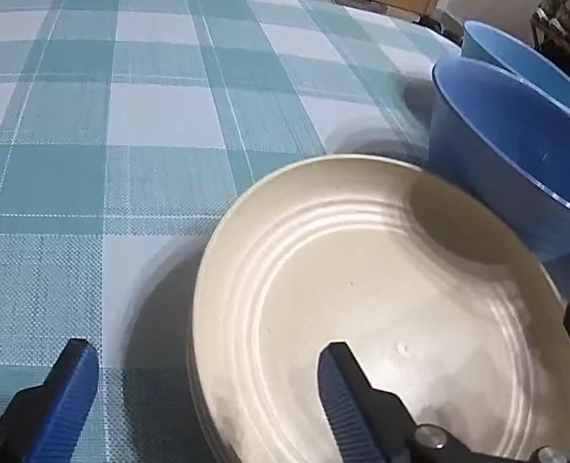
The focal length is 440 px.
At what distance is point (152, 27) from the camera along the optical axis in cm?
42.5

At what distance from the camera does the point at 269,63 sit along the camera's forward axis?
17.10 inches

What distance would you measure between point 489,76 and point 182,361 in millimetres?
355

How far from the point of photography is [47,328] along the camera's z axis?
0.19m

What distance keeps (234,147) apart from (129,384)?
0.20 meters

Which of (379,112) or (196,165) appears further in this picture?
(379,112)

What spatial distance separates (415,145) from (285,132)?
0.447ft

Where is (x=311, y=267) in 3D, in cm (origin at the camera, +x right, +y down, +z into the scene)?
(1.5, 2.0, 24.7)

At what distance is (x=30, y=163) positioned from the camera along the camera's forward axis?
0.25 metres

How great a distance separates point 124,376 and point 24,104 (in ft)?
0.76

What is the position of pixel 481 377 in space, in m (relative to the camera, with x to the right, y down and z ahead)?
(0.119, 0.084, 0.233)

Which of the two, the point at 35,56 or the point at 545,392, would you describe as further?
the point at 35,56

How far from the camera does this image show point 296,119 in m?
0.38

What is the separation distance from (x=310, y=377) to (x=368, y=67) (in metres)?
0.41

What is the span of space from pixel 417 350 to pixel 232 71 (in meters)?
0.30

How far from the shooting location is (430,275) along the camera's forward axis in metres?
0.27

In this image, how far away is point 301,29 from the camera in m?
0.53

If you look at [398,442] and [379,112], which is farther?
[379,112]

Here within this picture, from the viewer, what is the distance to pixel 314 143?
1.176ft

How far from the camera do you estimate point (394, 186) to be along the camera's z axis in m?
0.28

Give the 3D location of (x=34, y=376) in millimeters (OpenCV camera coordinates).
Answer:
(-110, 67, 169)

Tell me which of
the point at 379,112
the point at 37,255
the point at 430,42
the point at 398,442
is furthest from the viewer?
the point at 430,42

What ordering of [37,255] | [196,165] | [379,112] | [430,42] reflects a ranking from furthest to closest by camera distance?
[430,42]
[379,112]
[196,165]
[37,255]
